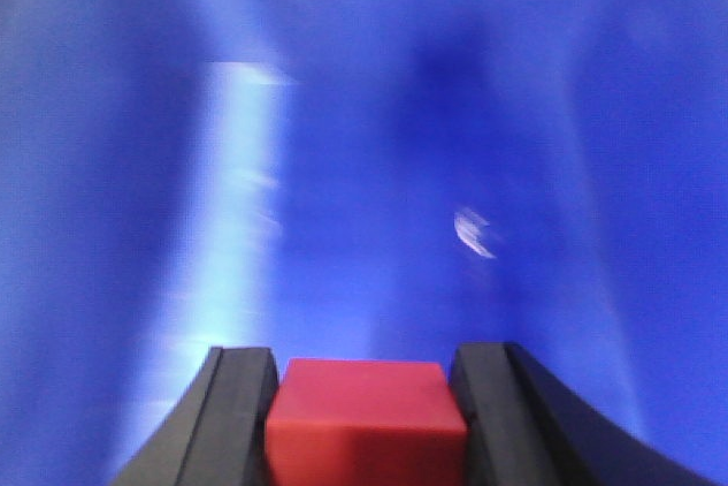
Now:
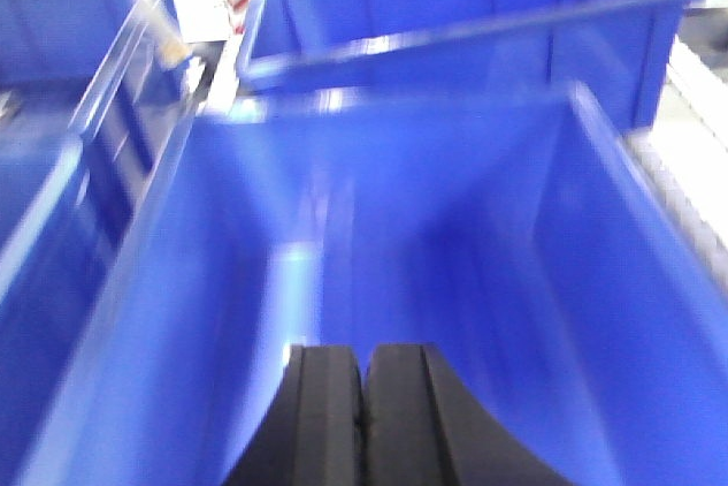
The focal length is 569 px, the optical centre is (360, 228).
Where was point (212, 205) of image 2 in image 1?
[117, 0]
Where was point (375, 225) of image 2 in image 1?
[360, 45]
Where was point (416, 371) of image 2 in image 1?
on the gripper
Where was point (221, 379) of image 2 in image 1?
[145, 253]
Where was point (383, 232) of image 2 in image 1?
[371, 55]
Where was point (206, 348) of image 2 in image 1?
[119, 215]
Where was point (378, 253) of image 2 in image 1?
[362, 85]
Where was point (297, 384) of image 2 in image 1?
on the gripper
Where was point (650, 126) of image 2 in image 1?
out of view
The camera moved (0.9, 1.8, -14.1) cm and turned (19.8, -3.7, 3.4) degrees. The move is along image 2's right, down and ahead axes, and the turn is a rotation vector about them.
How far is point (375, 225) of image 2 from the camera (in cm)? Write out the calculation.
In image 1: (360, 45)
Lens distortion: small
With the camera's turn undone = (360, 45) rotated by (-19.8, 3.7, -3.4) degrees = (392, 247)
Disparity in y = 247 - 225 = 22 px
Pixels from centre = 247 - 228 = 19 px
Depth = (focal length * move down - pixels from centre * move ahead) / disparity = (569 * 1.8 - 19 * (-14.1)) / 22 = (1024.2 - (-267.9)) / 22 = 1292.1 / 22 = 58.7 cm
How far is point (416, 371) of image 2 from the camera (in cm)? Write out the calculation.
In image 1: it moves with the camera, so can't triangulate
Estimated depth ≈ 10.3 cm
